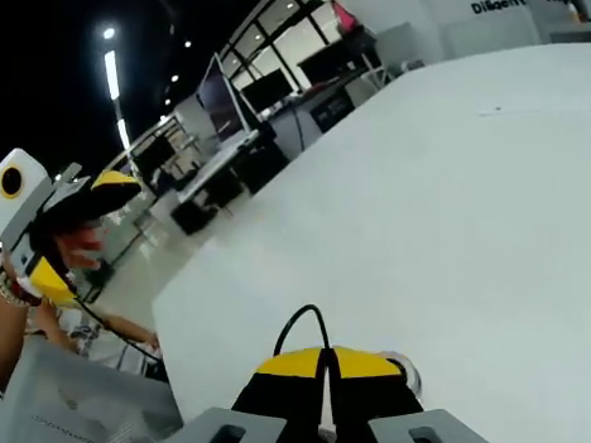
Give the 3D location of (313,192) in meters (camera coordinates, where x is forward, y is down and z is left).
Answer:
(0.450, -0.049, -0.031)

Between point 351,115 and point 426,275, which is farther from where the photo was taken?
point 351,115

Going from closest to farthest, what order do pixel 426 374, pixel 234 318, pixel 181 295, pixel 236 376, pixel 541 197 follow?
pixel 426 374
pixel 541 197
pixel 236 376
pixel 234 318
pixel 181 295

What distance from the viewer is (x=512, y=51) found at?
50.6cm

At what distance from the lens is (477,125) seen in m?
0.314

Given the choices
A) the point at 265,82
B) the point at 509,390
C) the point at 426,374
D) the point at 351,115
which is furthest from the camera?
the point at 265,82

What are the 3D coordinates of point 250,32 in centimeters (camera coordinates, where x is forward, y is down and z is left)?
(334.7, -290.4, 78.8)

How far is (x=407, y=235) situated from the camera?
24.4cm

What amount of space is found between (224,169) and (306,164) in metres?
0.204

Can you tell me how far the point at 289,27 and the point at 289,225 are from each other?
3676 millimetres

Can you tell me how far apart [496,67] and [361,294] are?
69.3cm

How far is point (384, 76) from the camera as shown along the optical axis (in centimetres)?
203.3

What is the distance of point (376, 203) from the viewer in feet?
1.038

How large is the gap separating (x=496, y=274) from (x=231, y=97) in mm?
635

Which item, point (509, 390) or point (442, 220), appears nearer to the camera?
point (509, 390)

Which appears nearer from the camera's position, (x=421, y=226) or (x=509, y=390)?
(x=509, y=390)

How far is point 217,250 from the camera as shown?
1.641 ft

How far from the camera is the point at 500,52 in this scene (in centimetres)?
54.9

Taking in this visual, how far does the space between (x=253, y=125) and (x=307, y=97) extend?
1.623 metres

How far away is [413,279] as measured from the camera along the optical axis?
7.90 inches

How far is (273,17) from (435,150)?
385.6 cm

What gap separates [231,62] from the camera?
12.938 feet

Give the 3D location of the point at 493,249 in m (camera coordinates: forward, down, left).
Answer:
(0.169, 0.024, -0.155)
